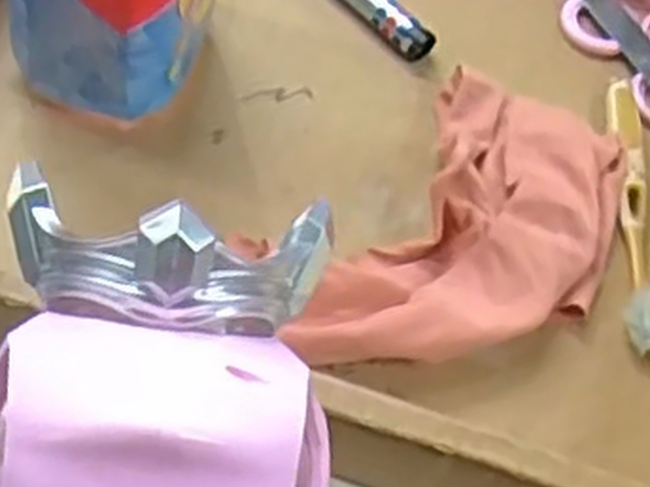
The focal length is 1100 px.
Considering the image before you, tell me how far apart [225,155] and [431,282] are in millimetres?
106

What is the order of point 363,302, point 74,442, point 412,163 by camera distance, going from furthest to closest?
point 412,163
point 363,302
point 74,442

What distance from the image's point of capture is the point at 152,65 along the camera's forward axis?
17.30 inches

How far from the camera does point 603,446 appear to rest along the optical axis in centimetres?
43.5

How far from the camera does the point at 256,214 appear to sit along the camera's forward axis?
46.4 cm

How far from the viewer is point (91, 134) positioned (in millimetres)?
466

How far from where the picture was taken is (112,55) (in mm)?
430

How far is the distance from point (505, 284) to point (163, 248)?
0.778ft

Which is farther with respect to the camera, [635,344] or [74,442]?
[635,344]

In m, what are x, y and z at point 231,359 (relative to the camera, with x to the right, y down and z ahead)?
(-0.020, 0.024, 0.230)

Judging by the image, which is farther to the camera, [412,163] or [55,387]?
[412,163]

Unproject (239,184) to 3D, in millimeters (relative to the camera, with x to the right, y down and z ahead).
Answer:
(-37, -26, 470)

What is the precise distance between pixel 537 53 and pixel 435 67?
5.3cm

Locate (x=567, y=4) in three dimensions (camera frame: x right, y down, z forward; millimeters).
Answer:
(116, -115, 547)

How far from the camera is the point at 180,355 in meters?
0.228

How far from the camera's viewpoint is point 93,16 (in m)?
0.415

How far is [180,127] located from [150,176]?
3.3 cm

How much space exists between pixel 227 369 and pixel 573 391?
250 millimetres

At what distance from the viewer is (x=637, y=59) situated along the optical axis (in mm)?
533

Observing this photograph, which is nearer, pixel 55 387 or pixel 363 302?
pixel 55 387

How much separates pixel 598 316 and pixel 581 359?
0.071 ft

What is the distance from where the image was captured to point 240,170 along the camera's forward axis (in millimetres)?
473

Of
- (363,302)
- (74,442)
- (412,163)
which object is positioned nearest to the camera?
(74,442)
